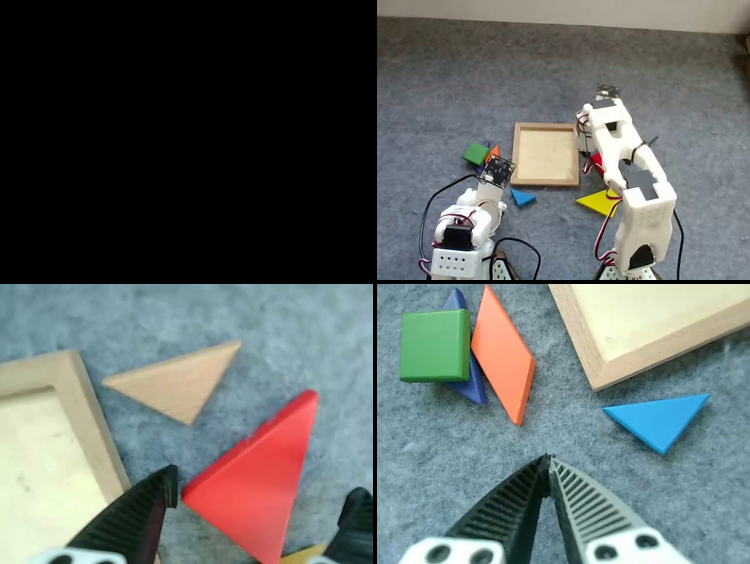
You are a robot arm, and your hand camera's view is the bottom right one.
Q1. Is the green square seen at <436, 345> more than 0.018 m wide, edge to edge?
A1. Yes

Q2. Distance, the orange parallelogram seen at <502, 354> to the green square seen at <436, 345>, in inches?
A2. 1.3 in

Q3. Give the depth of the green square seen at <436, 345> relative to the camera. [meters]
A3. 0.127 m

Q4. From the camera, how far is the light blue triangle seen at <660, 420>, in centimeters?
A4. 11.2 cm

